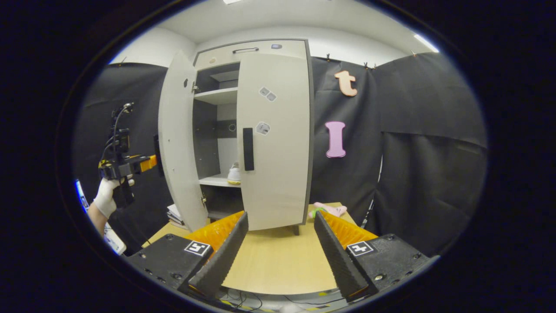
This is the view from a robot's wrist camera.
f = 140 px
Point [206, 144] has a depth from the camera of 0.669 metres.
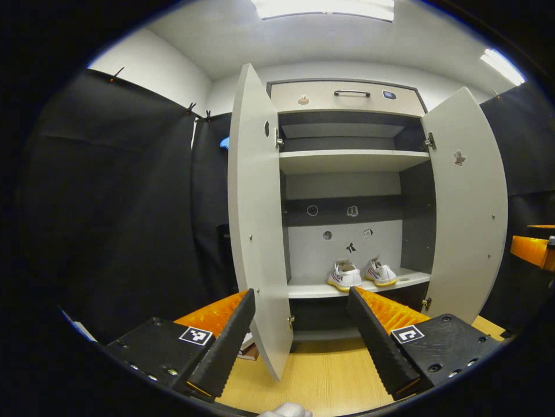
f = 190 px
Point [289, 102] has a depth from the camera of 0.463 metres.
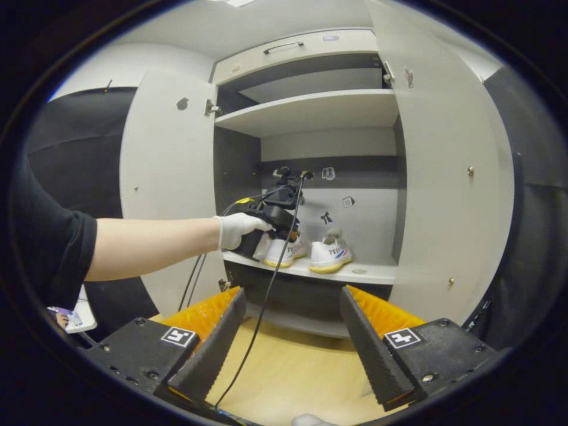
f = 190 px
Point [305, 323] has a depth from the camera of 0.454 metres.
